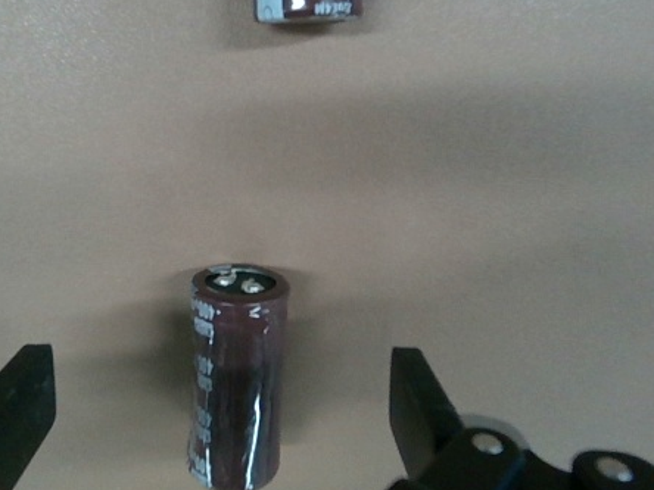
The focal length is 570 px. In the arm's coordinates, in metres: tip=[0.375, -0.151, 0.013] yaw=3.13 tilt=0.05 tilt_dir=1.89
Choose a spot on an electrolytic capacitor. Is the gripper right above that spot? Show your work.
Electrolytic capacitor: pixel (236, 378)
Spot straight below the gripper: (222, 379)
Offset right in the image ≈ 0.004 m
Offset up in the image ≈ 0.001 m
Image right, in the arm's axes = (cos(yaw), sin(yaw)) = (cos(3.13), sin(3.13)) = (-1.000, 0.012)
Image up, in the arm's axes = (-sin(yaw), cos(yaw)) = (-0.012, -1.000)
Move = offset right * image right + offset up * image up = 0.004 * (-1.000, 0.012) + 0.001 * (-0.012, -1.000) = (-0.004, -0.001) m
Goal = tip + move = (0.375, -0.151) + (-0.004, -0.001) = (0.371, -0.152) m
Distance to move = sqrt((-0.004)^2 + (-0.001)^2) = 0.004 m
Lined up (within 0.02 m)? 0.004 < 0.02, so yes
